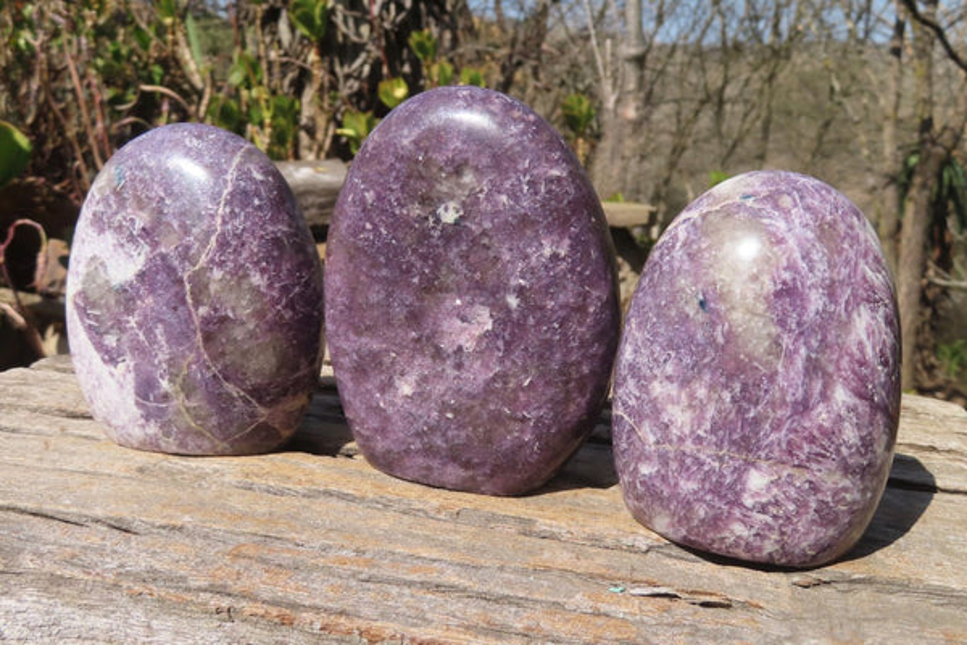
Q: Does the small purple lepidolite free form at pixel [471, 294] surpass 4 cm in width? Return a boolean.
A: true
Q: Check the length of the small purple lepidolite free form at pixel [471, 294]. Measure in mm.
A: 128 mm
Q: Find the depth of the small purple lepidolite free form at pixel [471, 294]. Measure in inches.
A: 17.4 in
